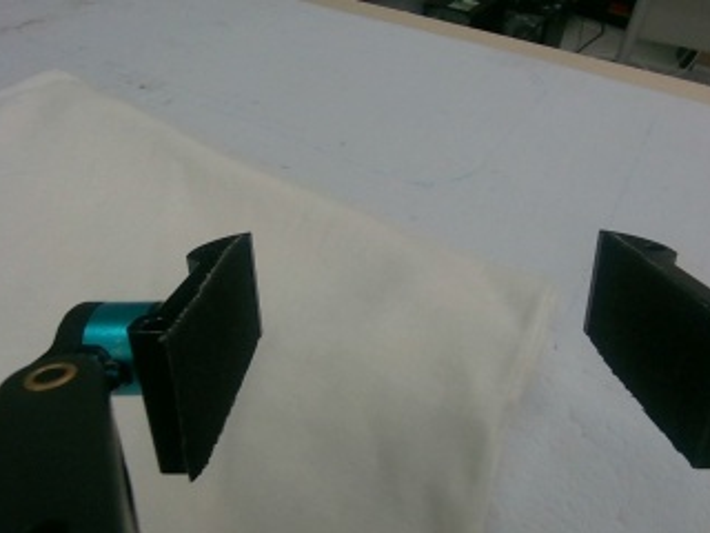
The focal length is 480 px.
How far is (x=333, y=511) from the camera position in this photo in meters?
0.136

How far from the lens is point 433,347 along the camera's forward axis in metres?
0.176

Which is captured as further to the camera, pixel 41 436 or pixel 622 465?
pixel 622 465

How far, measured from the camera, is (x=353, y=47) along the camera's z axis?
38.2cm

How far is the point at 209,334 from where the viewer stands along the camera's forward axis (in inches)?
3.27

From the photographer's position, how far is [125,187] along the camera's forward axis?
0.806 feet

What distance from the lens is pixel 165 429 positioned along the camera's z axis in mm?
72

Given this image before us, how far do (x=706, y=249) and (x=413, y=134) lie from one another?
0.528 ft

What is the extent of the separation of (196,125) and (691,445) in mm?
288

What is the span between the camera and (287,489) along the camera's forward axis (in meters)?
0.140

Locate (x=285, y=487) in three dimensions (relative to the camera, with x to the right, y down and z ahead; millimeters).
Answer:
(-20, 64, 140)

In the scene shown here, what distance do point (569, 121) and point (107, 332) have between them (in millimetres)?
299

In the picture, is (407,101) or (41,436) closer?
(41,436)

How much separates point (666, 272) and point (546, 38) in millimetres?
1806

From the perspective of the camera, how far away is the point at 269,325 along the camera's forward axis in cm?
18.1

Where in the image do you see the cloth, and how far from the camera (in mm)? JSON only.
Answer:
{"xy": [47, 223], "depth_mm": 226}

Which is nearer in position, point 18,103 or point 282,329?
point 282,329

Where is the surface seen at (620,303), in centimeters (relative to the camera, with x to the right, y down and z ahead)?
(5.2, 0.7, 9.2)
